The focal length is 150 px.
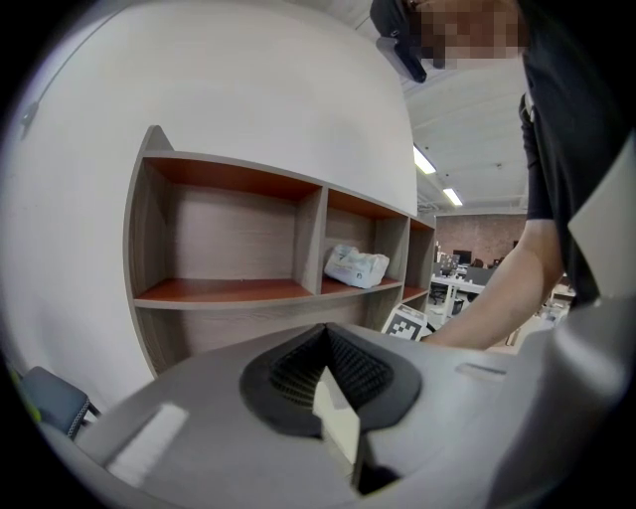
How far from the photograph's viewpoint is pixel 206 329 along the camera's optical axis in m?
0.28

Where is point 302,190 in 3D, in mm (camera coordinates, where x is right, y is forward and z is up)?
(-37, 283, 127)

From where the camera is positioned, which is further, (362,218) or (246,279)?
(362,218)

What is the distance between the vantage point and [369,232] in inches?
20.03

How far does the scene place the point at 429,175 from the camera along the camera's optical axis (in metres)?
2.52

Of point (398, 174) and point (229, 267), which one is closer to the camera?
point (229, 267)

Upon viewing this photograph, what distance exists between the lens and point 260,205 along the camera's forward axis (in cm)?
32.2

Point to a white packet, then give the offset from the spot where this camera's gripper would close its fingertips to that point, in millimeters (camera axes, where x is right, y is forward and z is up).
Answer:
(357,265), offset (78, 240, 25)

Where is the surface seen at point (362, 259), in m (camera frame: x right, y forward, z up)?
(0.102, 0.365, -0.015)

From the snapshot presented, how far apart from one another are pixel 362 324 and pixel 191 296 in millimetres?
554

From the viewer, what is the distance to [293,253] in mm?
369

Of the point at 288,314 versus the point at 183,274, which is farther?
the point at 288,314

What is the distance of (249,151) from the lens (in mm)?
289

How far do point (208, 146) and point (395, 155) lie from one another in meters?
0.70

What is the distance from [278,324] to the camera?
1.217 feet

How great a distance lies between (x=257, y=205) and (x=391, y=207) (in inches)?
13.12

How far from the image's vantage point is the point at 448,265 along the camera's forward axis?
7.019ft

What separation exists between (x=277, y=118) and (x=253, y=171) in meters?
0.26
